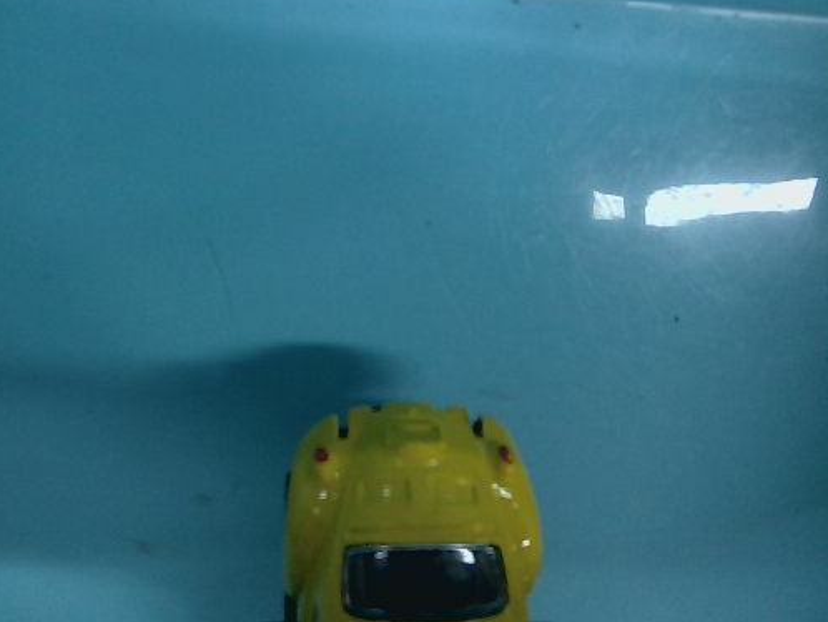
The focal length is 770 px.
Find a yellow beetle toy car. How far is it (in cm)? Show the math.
Location: (414, 526)
Opposite edges: (286, 527), (539, 527)
Span in the image = 539 - 286 = 253 px
Real span ~ 4.2 cm
Depth = focal length * real span / span in the image = 770 * 4.2 / 253 = 12.8 cm
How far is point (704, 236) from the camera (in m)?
0.168
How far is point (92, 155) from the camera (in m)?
0.156
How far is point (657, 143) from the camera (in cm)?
16.3
